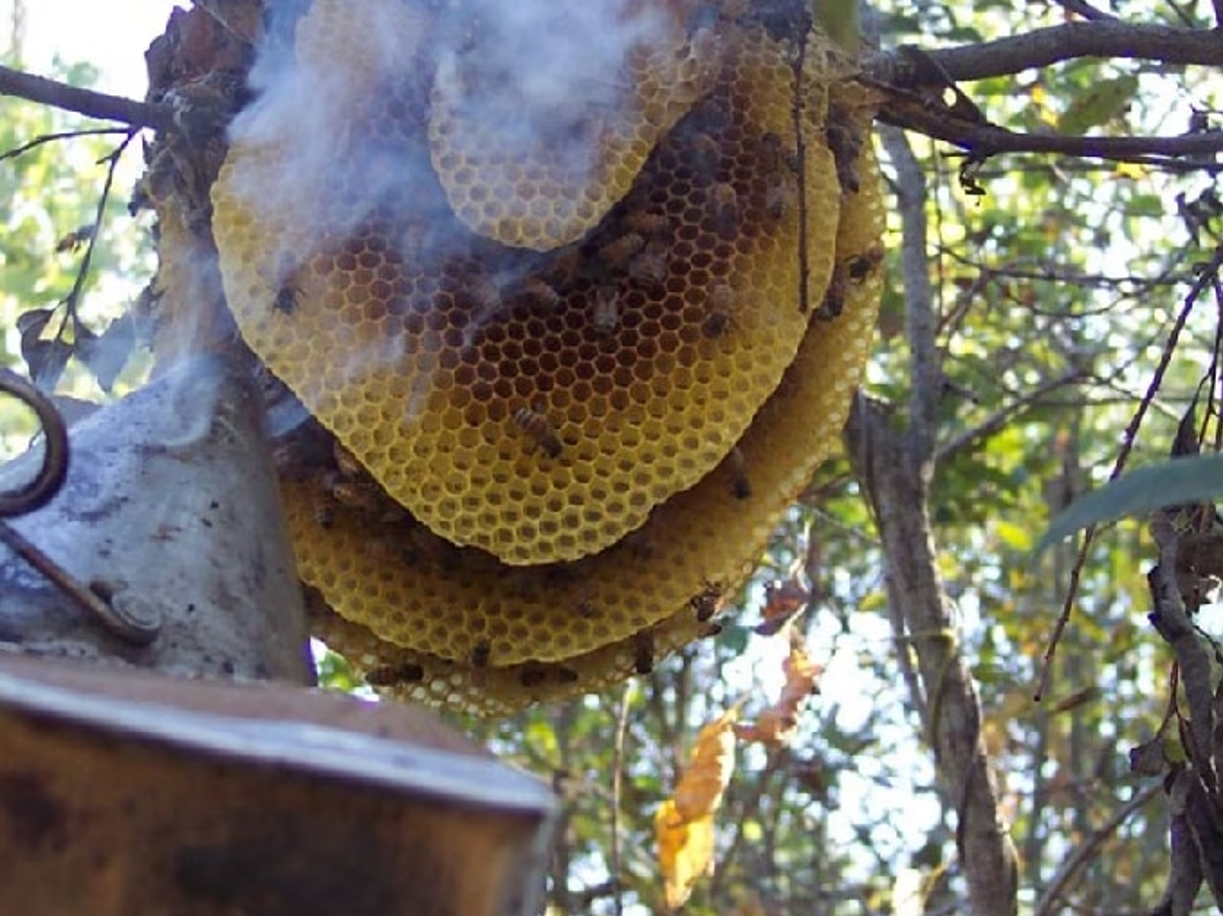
further back: the beehive @ (603, 594) or the curved metal hook ... beehive
